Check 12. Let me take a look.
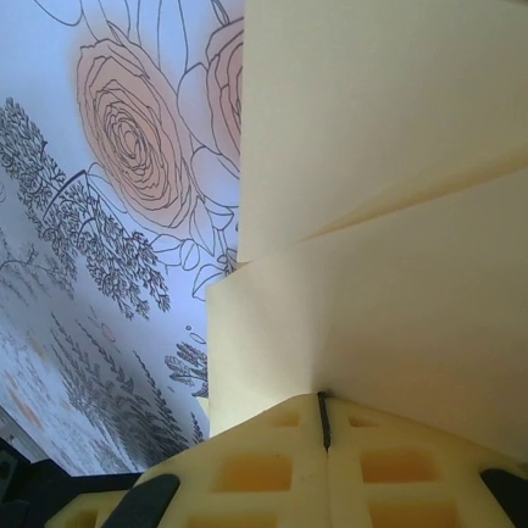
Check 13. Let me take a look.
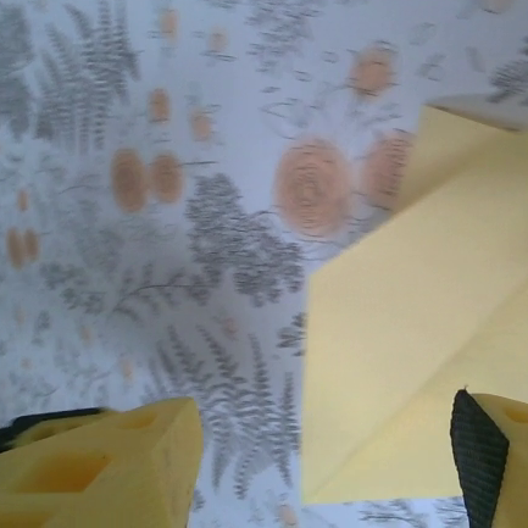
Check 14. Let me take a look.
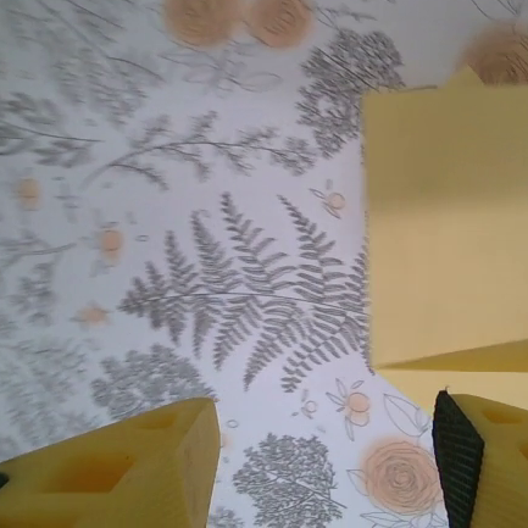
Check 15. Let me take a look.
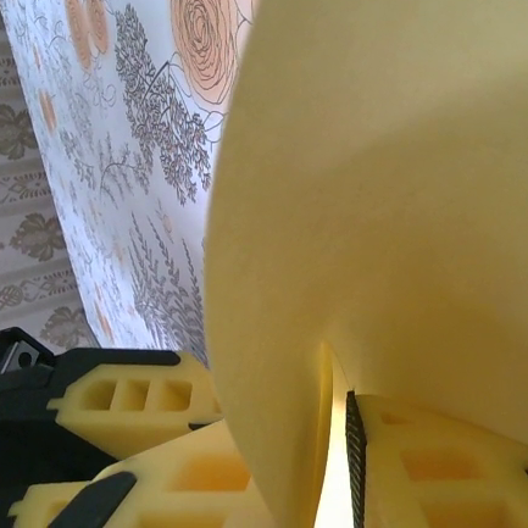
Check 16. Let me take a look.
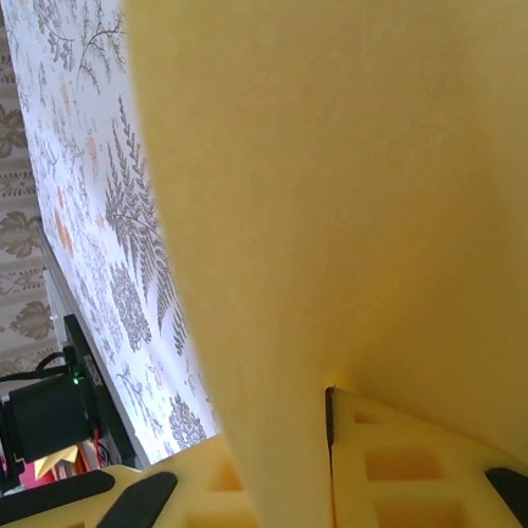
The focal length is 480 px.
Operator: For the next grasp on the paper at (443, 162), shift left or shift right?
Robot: Right
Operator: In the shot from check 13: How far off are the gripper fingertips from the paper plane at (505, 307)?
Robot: Approx. 8.7 centimetres
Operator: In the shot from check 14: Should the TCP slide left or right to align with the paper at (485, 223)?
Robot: Right
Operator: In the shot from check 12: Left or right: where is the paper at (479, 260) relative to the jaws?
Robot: Right
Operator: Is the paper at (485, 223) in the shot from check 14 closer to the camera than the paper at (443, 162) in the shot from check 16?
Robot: No
